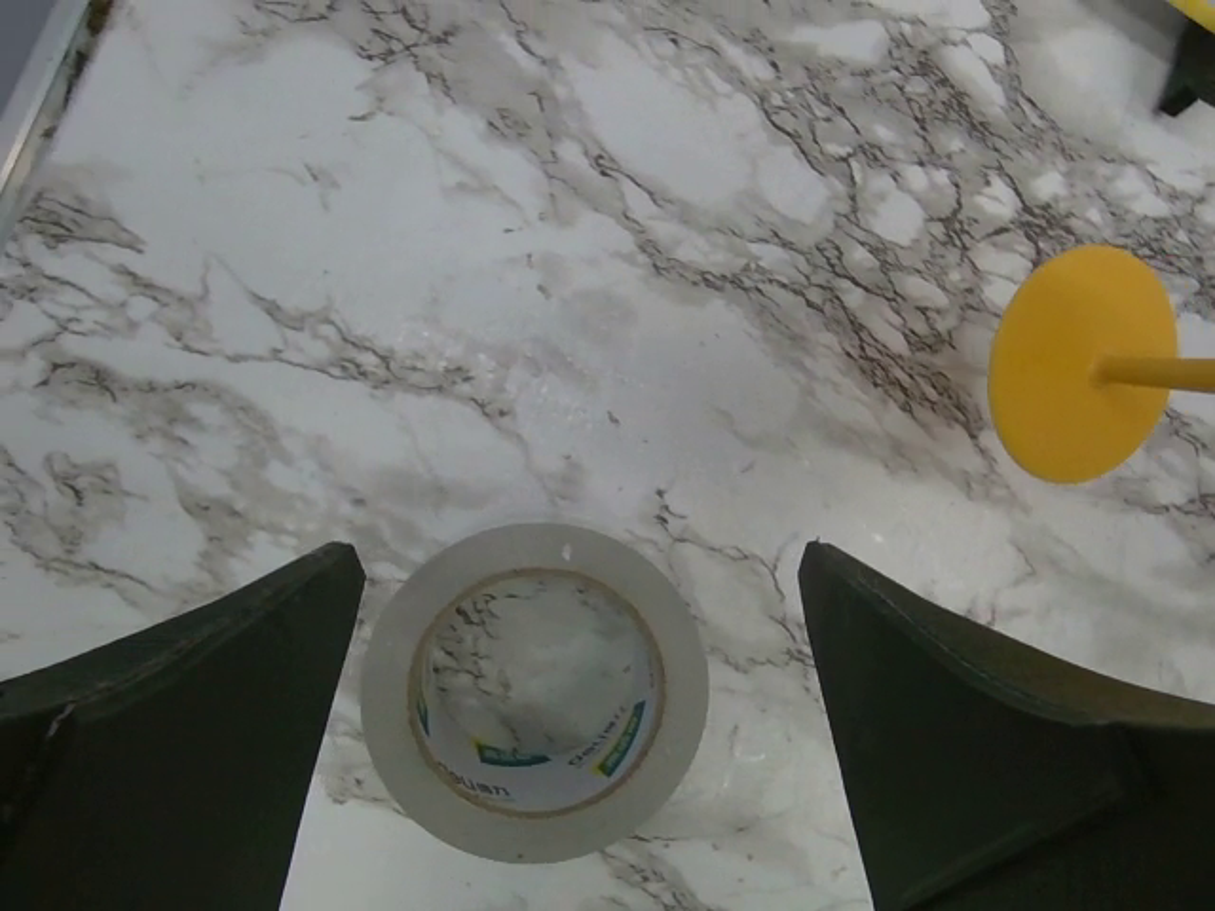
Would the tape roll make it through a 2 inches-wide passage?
no
